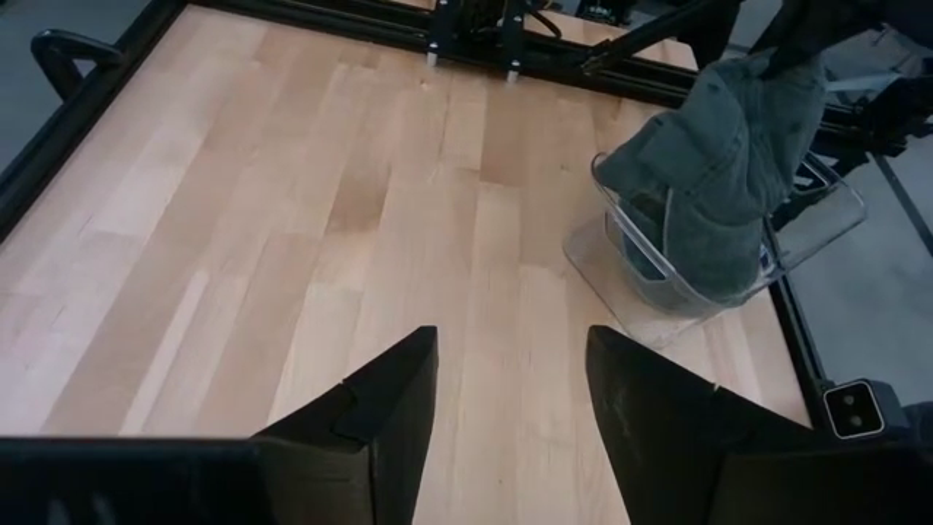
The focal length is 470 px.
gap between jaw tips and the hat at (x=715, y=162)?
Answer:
Around 29.5 centimeters.
